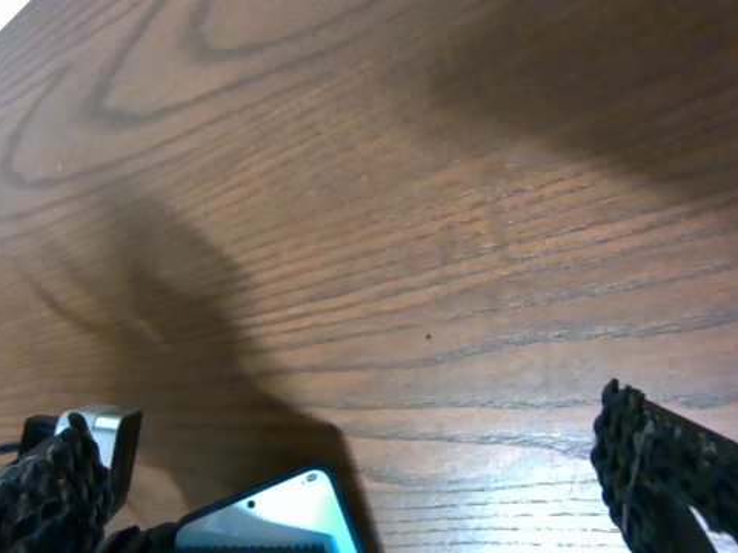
The surface at (538,304) is at a depth of 19.7 centimeters.
The surface at (119,129) is at a depth of 29.4 centimeters.
The surface at (440,174) is at a depth of 21.1 centimeters.
The surface at (262,25) is at a depth of 24.6 centimeters.
The surface at (688,249) is at a depth of 17.6 centimeters.
The surface at (409,274) is at a depth of 21.8 centimeters.
The surface at (640,83) has a depth from the camera of 17.9 centimeters.
